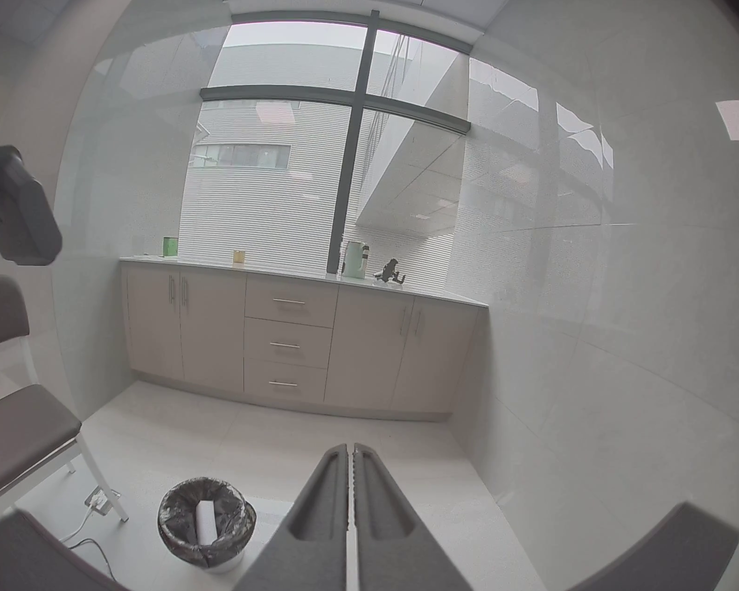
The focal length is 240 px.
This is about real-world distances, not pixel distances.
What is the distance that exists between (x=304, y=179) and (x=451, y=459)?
1.910 metres

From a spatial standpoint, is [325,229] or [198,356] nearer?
[198,356]

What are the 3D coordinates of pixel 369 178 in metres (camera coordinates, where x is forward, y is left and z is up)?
(1.604, -0.009, 0.809)

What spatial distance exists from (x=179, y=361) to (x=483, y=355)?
1665 mm

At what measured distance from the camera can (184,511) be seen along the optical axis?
378mm

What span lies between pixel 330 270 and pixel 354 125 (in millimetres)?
984

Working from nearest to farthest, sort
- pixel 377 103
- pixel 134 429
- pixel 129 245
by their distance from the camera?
pixel 134 429 < pixel 129 245 < pixel 377 103

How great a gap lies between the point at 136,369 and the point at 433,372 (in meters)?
1.792

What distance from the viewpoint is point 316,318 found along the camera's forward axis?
1.139m

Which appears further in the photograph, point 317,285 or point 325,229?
point 325,229

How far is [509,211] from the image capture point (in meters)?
1.135

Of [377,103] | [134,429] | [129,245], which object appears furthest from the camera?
[377,103]

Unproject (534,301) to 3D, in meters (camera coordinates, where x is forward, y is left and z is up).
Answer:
(0.916, -0.695, -0.013)

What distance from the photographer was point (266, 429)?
1.055m

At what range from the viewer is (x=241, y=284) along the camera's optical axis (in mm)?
1062

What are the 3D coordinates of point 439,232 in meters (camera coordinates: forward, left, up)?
(1.750, -0.515, 0.462)

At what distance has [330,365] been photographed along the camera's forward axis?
3.899 ft

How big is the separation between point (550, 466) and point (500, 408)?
1.194ft

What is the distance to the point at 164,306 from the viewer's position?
1.011m

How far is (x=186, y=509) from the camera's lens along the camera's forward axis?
0.395 m

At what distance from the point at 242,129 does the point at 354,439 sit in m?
2.155

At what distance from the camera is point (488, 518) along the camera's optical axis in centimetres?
71.2

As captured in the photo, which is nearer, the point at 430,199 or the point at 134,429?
the point at 134,429
